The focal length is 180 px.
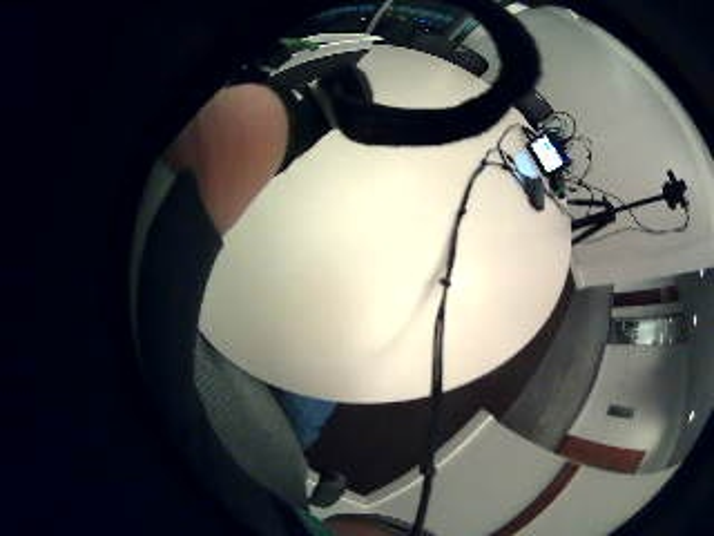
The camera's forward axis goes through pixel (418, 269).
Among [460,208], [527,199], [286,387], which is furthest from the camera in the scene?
[527,199]

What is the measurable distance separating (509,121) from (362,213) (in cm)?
64.2

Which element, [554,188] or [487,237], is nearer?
[487,237]

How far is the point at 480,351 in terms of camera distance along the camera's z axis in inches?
9.93

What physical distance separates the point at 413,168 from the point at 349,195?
4.16 inches

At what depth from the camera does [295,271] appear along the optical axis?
7.10 inches

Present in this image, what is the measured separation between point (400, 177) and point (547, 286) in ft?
1.219

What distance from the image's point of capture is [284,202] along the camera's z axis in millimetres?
179

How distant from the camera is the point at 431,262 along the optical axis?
0.243 metres

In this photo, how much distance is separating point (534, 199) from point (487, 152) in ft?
0.511

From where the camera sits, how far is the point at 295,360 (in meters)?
0.168

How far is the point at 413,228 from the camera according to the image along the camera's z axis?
9.40 inches

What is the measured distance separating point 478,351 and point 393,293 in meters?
0.158

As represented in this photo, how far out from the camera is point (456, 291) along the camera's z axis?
0.252 metres

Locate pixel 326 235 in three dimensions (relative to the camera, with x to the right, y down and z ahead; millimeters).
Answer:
(-109, -41, 198)

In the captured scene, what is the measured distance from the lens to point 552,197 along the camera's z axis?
423 millimetres

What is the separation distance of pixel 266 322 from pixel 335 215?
0.157 metres

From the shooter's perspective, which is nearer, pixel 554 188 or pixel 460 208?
pixel 460 208

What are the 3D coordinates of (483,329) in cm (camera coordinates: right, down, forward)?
(9.8, 9.0, 26.0)

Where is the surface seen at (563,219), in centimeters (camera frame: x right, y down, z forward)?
(44.7, -15.5, 43.4)

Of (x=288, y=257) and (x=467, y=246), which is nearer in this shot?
(x=288, y=257)

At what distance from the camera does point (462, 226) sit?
274 millimetres

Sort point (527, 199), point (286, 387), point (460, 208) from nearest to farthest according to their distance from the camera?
1. point (286, 387)
2. point (460, 208)
3. point (527, 199)
